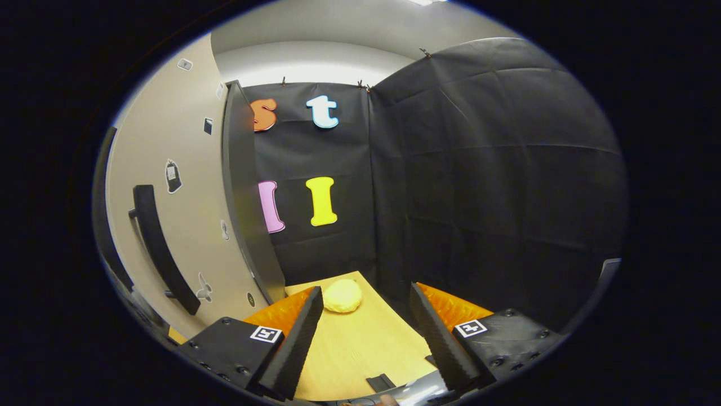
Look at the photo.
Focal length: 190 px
is the point at (314, 228) nearer to camera compared to the point at (484, 186)
(Y/N)
N
Which object lies further away from the lens, the point at (335, 240) or the point at (491, 229)? Use a full sentence.
Ranking the point at (335, 240) and the point at (491, 229) by depth, the farther comes out as the point at (335, 240).
What's the depth to the point at (240, 124)? No need to be exact. Use a full sentence.
Along the camera's viewing axis, the point at (240, 124) is 16 in out.
Less than 90 in from the camera: is that where the point at (297, 250) is? (Y/N)
Y
At what distance from the camera does the point at (449, 133) appear? No need to be exact. Tell me briefly.
The camera depth at the point at (449, 133) is 25 in.
Not the pixel distance, the real one: how far is the point at (297, 250) from the point at (314, 228)? No need to be exact. Use a full sentence.
The 3D distance between the point at (297, 250) and the point at (314, 228) comes to 7 in.
Calculate the distance from the point at (449, 133) to the point at (240, 124). No need to be exact. Use a full sentence.
The 3D distance between the point at (449, 133) and the point at (240, 124) comes to 30 in.
